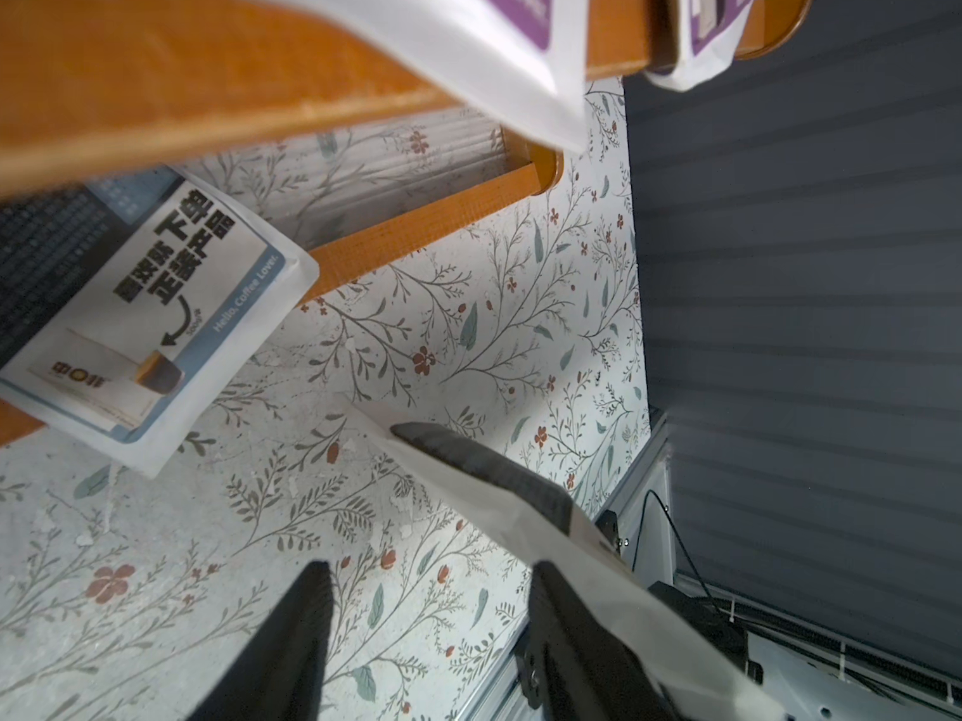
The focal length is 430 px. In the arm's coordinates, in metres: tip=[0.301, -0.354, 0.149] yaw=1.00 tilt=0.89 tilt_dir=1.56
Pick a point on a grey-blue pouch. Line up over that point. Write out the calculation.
Grey-blue pouch: at (116, 315)
Spot straight below the gripper: (210, 456)
Error right in the picture ≈ -0.039 m
Error up in the picture ≈ 0.057 m
Picture right, in the arm's axes = (cos(yaw), sin(yaw)) = (cos(1.00), sin(1.00)) = (0.540, 0.841)
Picture up, in the arm's axes = (-sin(yaw), cos(yaw)) = (-0.841, 0.540)
Move = error right * picture right + error up * picture up = -0.039 * (0.540, 0.841) + 0.057 * (-0.841, 0.540) = (-0.069, -0.002) m
Goal = tip + move = (0.301, -0.354) + (-0.069, -0.002) = (0.232, -0.356) m
Distance to move = sqrt((-0.069)^2 + (-0.002)^2) = 0.069 m
Lined up to begin with (within 0.02 m)? 0.069 >= 0.02, so no
